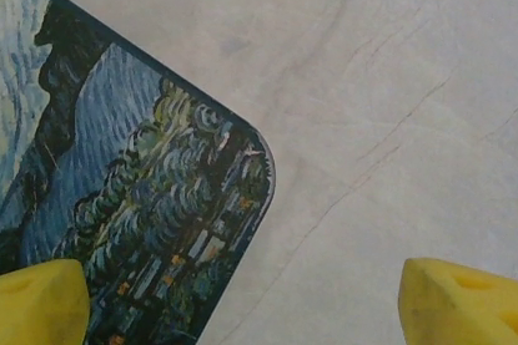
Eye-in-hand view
Q1. What is the depth gap between the gripper fingertips and the printed lid at pixel x=33, y=173, along the approach direction only in cm?
A1. 1.2cm

Q2. How far do I need to slide sideways to line up with the printed lid at pixel x=33, y=173 in cm?
A2. left by 4.1cm

